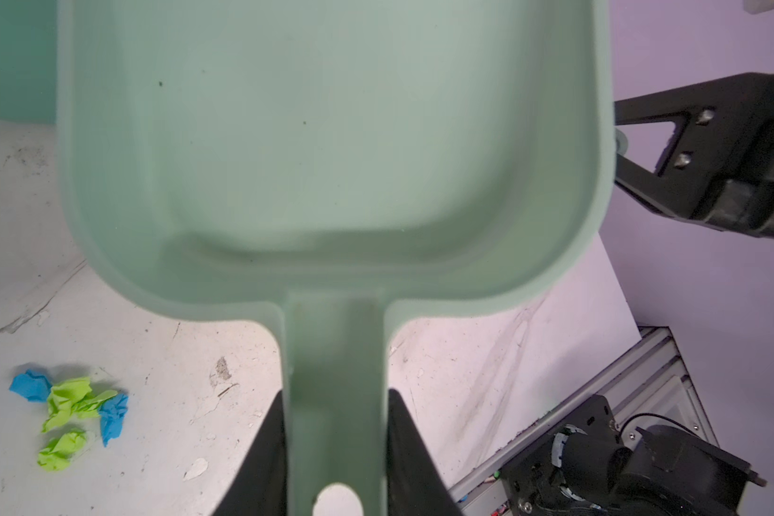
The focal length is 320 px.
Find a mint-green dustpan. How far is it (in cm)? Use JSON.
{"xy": [336, 121], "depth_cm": 10.3}
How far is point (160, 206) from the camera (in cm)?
10.4
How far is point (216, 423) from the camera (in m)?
0.269
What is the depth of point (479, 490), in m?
0.343
